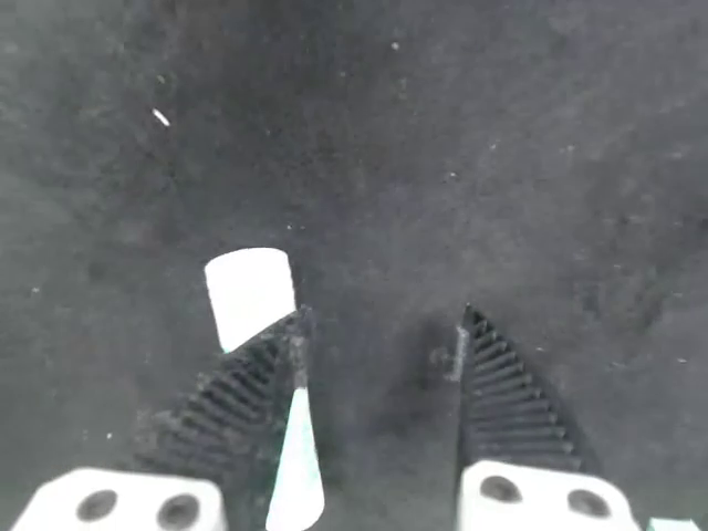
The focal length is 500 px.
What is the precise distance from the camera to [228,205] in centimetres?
13.6

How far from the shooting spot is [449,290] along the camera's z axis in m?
0.145

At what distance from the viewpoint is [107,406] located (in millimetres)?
156

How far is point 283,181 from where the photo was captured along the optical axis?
0.135 m

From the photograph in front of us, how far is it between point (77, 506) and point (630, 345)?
147 millimetres

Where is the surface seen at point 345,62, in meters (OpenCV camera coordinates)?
(0.000, -0.049, 0.125)

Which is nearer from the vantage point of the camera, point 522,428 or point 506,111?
point 522,428

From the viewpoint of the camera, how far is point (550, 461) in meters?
0.085

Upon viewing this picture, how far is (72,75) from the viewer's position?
125 millimetres

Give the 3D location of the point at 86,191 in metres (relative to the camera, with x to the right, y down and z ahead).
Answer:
(-0.070, -0.018, 0.135)

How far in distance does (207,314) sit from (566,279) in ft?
0.343

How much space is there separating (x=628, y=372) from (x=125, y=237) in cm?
15.4

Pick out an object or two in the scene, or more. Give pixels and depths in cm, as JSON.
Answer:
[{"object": "marker", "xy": [250, 294], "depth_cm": 14.1}]

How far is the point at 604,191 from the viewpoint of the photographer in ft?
0.448

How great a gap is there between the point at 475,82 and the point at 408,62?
18 mm

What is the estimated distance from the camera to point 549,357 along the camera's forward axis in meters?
0.153

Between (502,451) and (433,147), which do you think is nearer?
(502,451)
